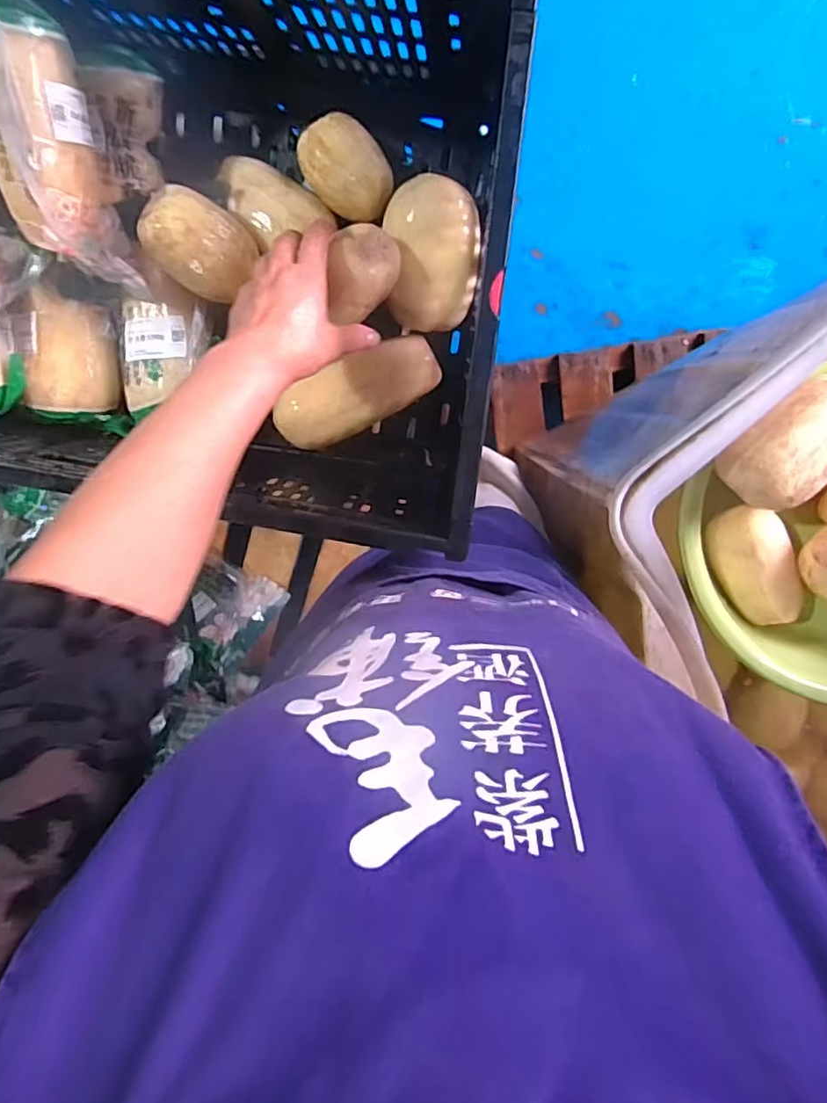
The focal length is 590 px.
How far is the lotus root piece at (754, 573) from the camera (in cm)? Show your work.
Edge pixels: (736, 506), (771, 626)
Actual size ~ 13.5 cm
Apparent size = sqrt((771 - 736)**2 + (626 - 506)**2) = 125 px
Distance = focal length * actual size / apparent size = 590 * 13.5 / 125 = 63.7 cm
